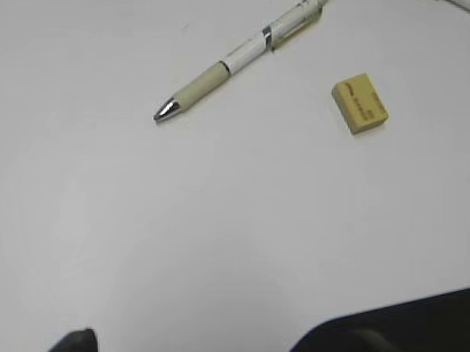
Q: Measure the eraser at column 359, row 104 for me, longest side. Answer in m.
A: About 0.034m
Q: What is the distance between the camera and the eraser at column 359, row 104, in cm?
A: About 34.1cm
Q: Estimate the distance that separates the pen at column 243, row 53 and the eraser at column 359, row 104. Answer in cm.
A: About 7.7cm
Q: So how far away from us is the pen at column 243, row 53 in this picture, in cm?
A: About 34.8cm
